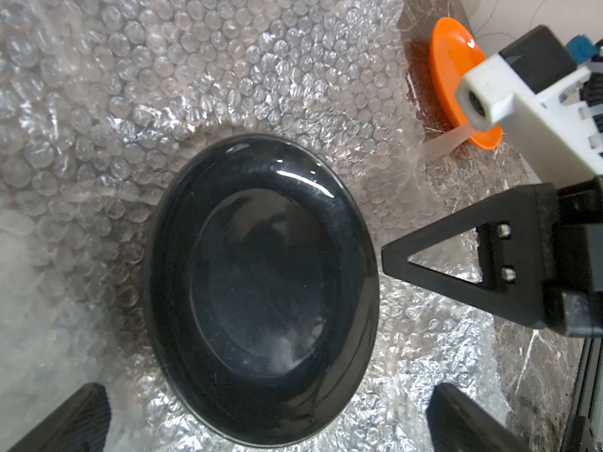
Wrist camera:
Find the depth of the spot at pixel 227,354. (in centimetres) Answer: It's about 15.6 centimetres away.
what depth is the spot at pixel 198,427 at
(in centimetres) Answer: 14.9 centimetres.
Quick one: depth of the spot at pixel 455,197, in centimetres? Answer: 35.8 centimetres.
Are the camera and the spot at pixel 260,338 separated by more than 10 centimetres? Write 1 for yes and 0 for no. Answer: 1
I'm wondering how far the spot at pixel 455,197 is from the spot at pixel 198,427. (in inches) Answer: roughly 12.5 inches
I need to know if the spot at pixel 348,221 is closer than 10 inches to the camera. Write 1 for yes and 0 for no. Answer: 1
